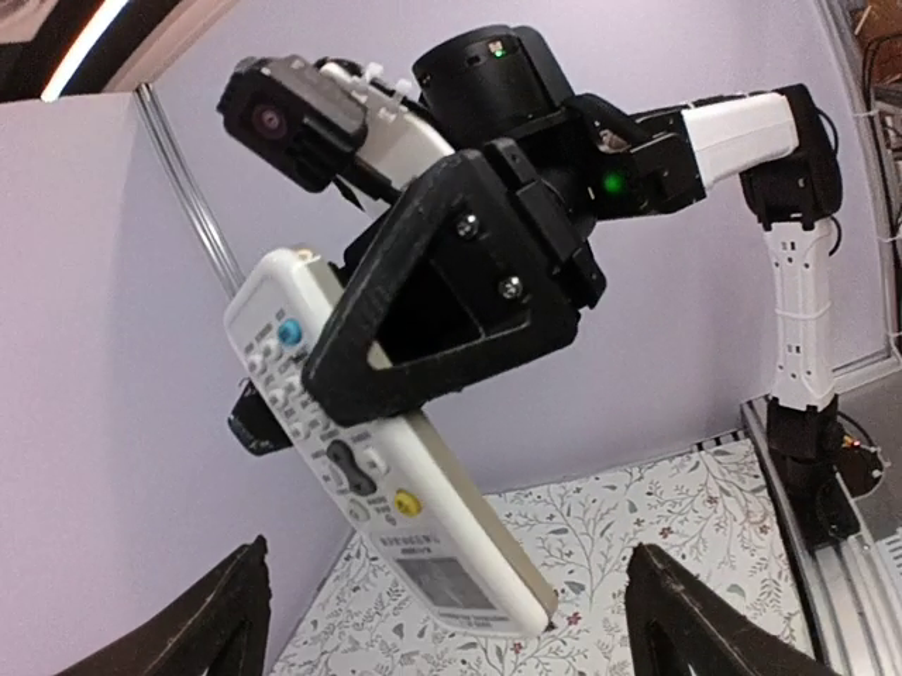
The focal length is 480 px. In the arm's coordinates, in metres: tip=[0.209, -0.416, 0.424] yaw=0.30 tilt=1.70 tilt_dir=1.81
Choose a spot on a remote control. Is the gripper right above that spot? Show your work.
Remote control: pixel (399, 485)
Going straight down, the gripper lands: below the picture
Offset right in the picture ≈ -0.009 m
Offset up in the picture ≈ 0.025 m
Picture right, in the arm's axes = (cos(yaw), sin(yaw)) = (cos(0.30), sin(0.30)) = (0.955, 0.296)
Picture up, in the arm's axes = (-sin(yaw), cos(yaw)) = (-0.296, 0.955)
Move = offset right · picture right + offset up · picture up = -0.009 · (0.955, 0.296) + 0.025 · (-0.296, 0.955) = (-0.016, 0.021) m
Target = tip + move = (0.209, -0.416) + (-0.016, 0.021) = (0.193, -0.395) m
Length of the move = √((-0.016)² + 0.021²) = 0.026 m
Lined up (within 0.02 m)? 0.026 ≥ 0.02, so no
